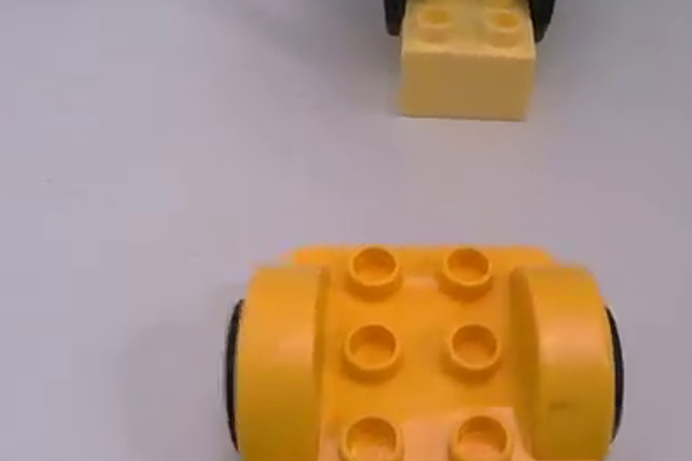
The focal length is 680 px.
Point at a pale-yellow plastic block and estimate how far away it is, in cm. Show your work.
Position in the image: (468, 47)
Opposite edges: (403, 42), (535, 49)
Size in the image = √((535 - 403)² + (49 - 42)²) = 132 px
Physical size ≈ 3.2 cm
Distance from the camera = focal length · physical size / size in the image = 680 · 3.2 / 132 = 16.5 cm
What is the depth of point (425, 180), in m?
0.166
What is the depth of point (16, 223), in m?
0.153
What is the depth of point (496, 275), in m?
0.121
